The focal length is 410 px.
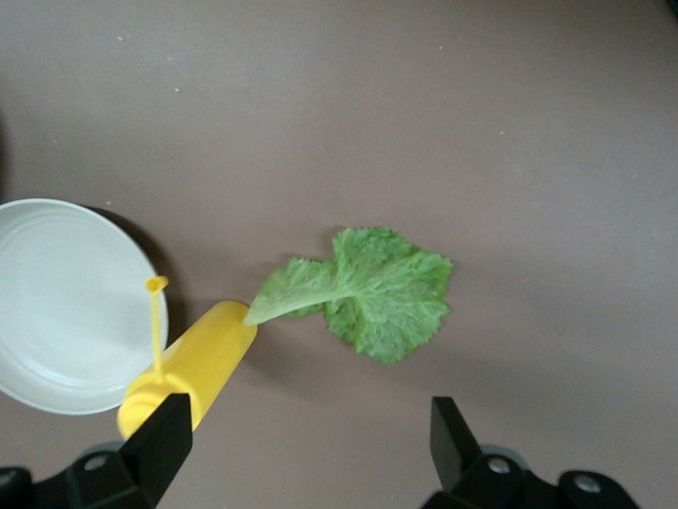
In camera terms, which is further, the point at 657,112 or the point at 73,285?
the point at 73,285

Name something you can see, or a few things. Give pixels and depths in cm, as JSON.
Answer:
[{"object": "leaf", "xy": [366, 291], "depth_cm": 34.2}]

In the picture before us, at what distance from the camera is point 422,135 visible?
13.13 inches

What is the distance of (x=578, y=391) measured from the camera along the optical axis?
377 millimetres

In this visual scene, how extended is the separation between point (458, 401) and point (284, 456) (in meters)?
0.180

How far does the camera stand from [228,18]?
0.322 metres

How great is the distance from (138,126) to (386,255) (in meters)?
0.236

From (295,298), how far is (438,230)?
0.134 meters

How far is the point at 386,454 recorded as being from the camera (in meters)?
0.401

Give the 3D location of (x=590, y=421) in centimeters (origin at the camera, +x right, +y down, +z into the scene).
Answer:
(23.5, 15.6, 38.3)

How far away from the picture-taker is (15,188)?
1.184ft

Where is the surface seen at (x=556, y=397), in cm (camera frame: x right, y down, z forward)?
(20.1, 13.1, 37.9)

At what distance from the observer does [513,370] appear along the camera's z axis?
375mm

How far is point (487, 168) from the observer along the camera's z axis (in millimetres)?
337

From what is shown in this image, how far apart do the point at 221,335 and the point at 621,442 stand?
0.383 m

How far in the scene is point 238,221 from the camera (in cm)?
35.7

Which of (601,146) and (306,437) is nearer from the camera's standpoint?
(601,146)
